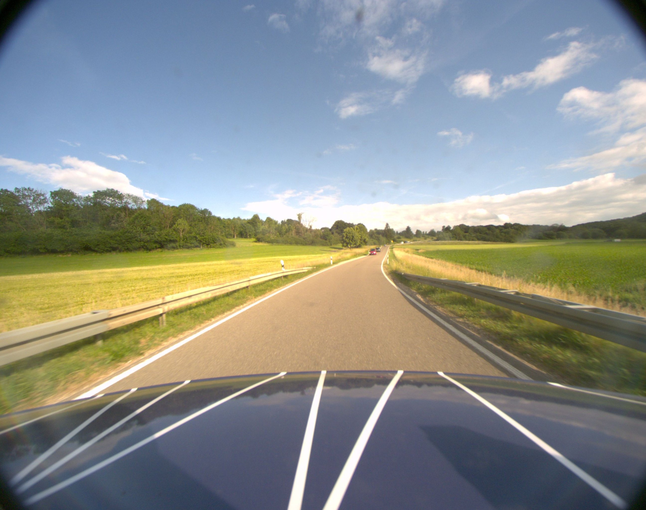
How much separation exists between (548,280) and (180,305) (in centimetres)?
3058

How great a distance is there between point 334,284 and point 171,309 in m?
8.29

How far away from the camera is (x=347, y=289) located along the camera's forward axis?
10.5 metres

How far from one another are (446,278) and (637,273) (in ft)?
117

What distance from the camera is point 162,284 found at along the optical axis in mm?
27601

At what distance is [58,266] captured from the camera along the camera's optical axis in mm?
57217

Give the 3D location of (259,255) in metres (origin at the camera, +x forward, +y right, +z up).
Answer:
(74.15, -21.29, 0.65)

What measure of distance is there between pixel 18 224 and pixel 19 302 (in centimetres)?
9193

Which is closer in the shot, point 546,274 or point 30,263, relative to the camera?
point 546,274

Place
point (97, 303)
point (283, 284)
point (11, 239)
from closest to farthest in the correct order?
1. point (283, 284)
2. point (97, 303)
3. point (11, 239)

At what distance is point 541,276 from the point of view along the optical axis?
2515 cm

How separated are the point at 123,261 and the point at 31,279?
3380 centimetres

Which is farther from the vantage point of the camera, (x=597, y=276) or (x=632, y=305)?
(x=597, y=276)

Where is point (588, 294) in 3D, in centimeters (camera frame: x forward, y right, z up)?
(1688, 1966, -279)

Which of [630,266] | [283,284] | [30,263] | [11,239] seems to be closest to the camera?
[283,284]

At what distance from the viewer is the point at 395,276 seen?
14.9 meters

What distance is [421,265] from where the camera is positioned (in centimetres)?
1788

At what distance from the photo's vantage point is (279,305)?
7420 mm

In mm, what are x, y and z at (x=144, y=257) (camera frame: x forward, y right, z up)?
(74311, -58799, 169)

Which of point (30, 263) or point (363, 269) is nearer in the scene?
point (363, 269)

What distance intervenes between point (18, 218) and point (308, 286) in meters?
124

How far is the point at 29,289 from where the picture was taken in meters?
27.0

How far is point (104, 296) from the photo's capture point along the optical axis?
21.7 m
